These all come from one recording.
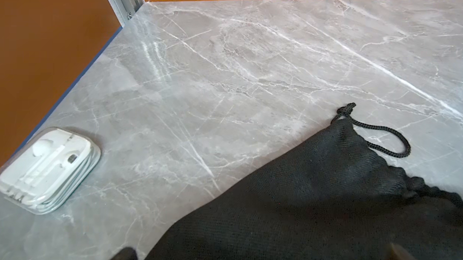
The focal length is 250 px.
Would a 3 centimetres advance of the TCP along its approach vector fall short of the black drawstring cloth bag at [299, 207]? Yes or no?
yes

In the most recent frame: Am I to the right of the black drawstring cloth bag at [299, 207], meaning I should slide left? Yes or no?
no

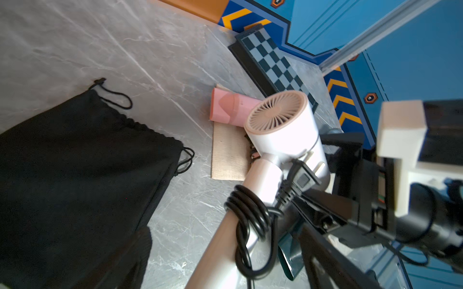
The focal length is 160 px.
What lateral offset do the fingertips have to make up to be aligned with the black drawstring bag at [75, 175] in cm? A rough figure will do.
18 left

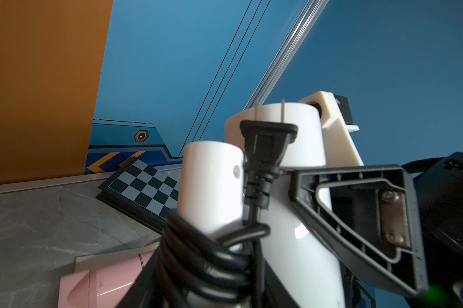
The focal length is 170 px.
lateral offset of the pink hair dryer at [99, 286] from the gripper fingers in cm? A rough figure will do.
17 left

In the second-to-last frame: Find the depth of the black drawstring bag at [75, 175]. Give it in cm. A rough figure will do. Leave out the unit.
20

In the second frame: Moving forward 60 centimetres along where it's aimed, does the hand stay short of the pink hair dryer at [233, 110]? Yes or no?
no

